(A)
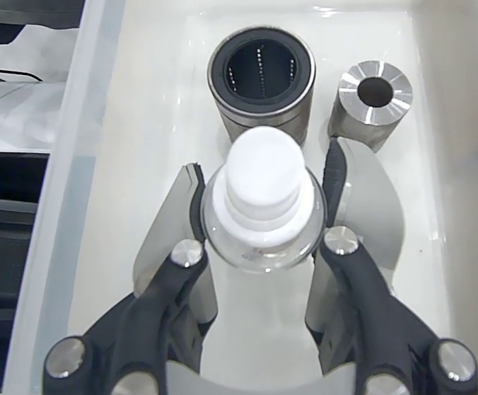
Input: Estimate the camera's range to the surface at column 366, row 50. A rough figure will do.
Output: 22 cm
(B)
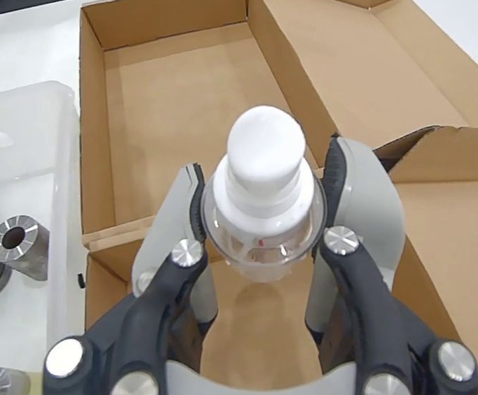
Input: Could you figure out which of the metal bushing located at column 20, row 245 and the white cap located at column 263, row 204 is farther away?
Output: The metal bushing
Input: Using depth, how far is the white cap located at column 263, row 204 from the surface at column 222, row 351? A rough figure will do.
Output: 21 cm
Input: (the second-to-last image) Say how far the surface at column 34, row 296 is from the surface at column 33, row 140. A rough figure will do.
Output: 47 cm
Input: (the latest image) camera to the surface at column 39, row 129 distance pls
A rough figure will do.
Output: 32 cm
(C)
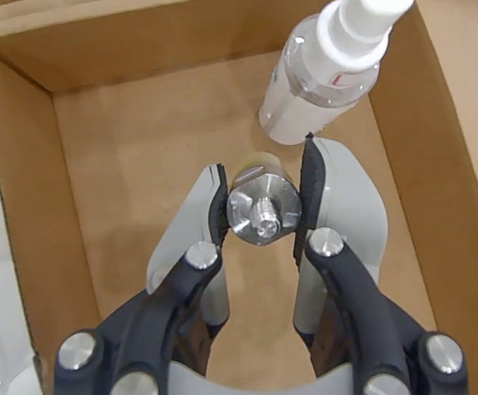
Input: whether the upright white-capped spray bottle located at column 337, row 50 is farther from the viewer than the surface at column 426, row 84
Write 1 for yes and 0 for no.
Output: 0
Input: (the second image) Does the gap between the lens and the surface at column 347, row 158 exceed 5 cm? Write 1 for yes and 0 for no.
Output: 1
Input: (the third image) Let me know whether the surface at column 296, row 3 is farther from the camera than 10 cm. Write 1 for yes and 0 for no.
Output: 1
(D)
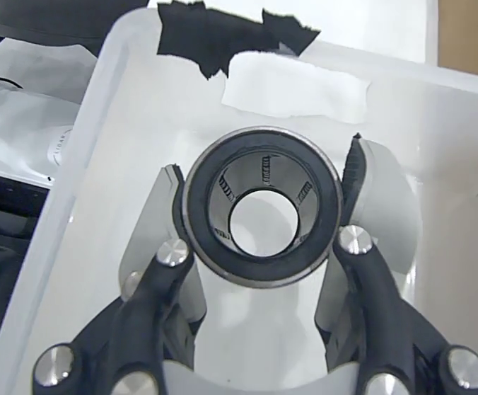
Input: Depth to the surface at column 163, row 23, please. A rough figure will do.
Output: 14 cm
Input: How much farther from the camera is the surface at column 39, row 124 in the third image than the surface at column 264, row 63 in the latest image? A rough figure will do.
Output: 4 cm
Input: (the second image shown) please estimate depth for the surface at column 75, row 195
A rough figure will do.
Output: 26 cm
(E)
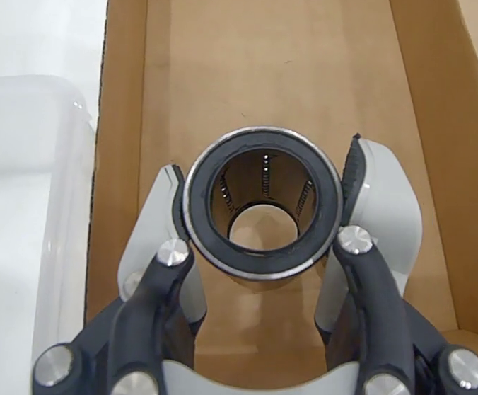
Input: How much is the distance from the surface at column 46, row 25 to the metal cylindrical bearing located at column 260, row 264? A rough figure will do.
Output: 28 cm
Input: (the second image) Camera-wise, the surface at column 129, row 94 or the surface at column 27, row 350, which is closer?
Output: The surface at column 27, row 350
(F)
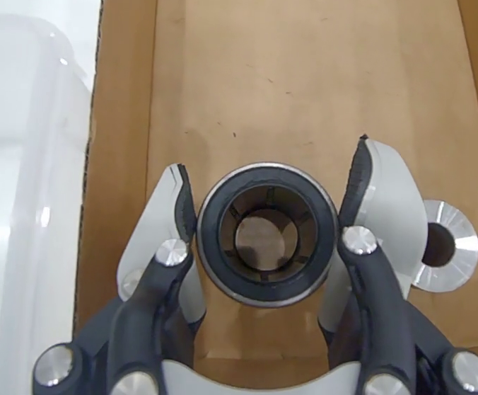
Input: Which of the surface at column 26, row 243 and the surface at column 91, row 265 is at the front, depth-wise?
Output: The surface at column 26, row 243
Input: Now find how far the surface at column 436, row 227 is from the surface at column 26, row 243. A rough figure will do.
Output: 15 cm
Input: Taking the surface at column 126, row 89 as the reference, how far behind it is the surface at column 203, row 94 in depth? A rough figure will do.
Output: 4 cm
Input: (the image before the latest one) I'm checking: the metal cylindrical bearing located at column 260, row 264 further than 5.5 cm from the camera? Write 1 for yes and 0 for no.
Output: 1
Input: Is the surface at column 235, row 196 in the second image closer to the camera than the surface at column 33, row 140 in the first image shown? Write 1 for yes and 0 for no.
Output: 1
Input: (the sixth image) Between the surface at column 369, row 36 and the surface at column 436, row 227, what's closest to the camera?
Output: The surface at column 436, row 227
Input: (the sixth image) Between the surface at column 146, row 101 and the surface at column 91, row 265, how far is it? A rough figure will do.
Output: 10 cm
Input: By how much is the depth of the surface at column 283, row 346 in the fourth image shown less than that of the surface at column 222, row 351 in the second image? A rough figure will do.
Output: 6 cm
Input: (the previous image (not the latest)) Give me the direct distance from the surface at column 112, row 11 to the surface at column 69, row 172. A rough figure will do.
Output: 11 cm
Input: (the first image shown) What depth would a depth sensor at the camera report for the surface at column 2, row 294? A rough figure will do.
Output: 54 cm
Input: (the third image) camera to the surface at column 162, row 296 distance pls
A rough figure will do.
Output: 8 cm
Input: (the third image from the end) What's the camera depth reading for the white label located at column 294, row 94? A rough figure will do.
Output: 17 cm
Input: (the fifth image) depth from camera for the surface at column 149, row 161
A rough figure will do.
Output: 24 cm
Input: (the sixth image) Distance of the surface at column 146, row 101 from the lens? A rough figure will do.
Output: 20 cm
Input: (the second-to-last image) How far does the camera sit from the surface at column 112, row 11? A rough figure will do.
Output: 19 cm
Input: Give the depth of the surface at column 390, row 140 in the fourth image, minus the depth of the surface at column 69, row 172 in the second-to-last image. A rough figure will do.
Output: 5 cm
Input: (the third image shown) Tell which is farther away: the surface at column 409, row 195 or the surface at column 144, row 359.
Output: The surface at column 409, row 195
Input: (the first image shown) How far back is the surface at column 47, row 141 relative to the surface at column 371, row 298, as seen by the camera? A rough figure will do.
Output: 43 cm
